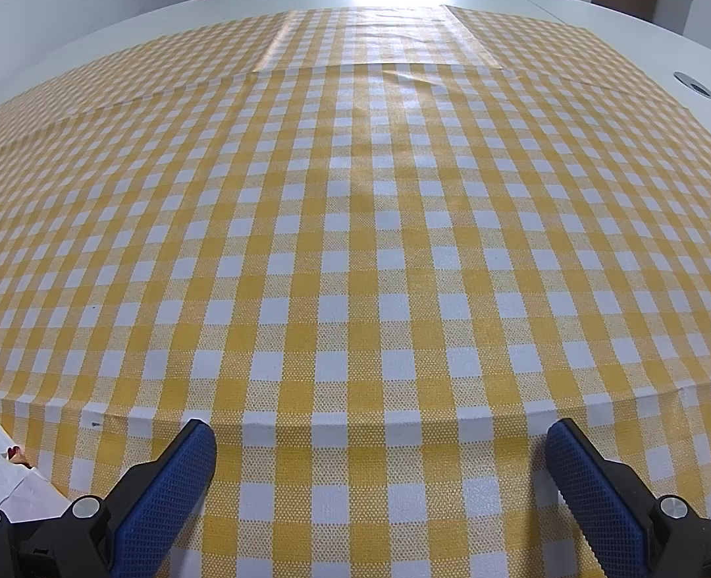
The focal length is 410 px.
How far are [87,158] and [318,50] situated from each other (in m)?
0.224

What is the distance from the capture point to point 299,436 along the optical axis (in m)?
0.120

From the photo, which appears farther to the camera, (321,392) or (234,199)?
(234,199)

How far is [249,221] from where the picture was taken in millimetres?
184

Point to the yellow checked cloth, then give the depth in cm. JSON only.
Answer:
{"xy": [384, 226], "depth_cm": 17.7}

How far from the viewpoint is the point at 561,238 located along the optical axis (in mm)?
170

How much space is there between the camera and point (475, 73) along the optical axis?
0.292 meters

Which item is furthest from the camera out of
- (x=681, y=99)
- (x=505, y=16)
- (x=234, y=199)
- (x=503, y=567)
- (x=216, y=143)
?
(x=505, y=16)

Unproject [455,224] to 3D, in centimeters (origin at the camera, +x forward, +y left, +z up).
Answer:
(17.7, -4.4, 2.9)

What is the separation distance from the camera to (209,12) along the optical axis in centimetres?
53.9

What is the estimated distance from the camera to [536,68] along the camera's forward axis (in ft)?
1.013

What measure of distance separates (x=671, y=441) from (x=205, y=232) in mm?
214

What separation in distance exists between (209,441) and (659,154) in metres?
0.323

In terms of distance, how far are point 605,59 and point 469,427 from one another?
1.552 feet

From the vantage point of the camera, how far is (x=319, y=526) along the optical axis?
0.335 ft

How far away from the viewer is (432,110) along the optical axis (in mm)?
246

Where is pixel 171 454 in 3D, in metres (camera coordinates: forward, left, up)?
(0.091, 0.048, -0.041)

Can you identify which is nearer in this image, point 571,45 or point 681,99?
point 681,99
